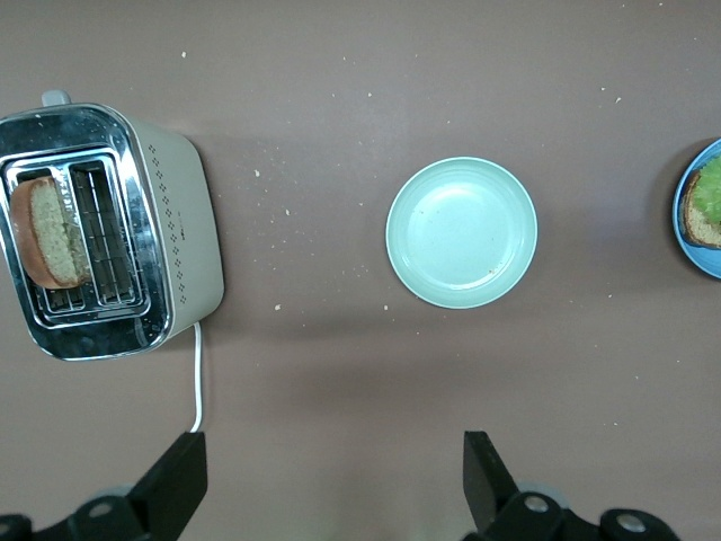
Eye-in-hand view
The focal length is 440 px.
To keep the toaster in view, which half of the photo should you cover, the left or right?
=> right
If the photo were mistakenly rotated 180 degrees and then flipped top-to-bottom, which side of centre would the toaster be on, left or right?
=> right
